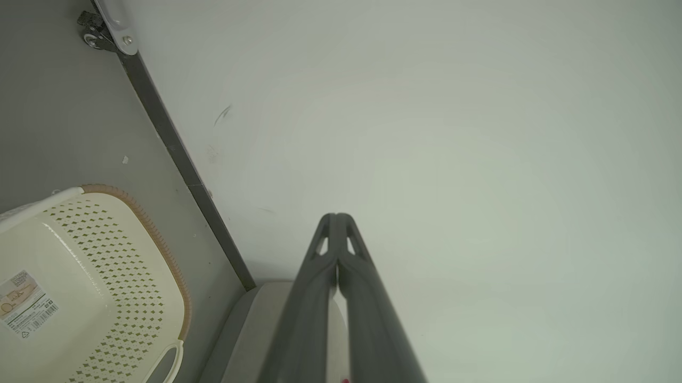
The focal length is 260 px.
Prompt: Estimate the distance between the camera and the spot at pixel <218, 293>.
Response: around 26 inches

Prompt: If I'm looking through this camera, how far away is the spot at pixel <347, 27>?
Response: around 17 inches

Prompt: is the spot at pixel <189, 137> more distant from the lens than the spot at pixel <389, 28>
Response: yes

Prompt: Give me the depth of the spot at pixel <312, 98>.
Response: around 19 inches

Prompt: How far away from the viewer does the spot at pixel <414, 250> sit?
Response: around 24 inches

Prompt: What's the distance between the spot at pixel <347, 27> and the spot at pixel <414, 250>?
Response: around 19 inches

Prompt: How far away from the viewer does the spot at pixel <521, 247> sit?
Response: around 22 inches

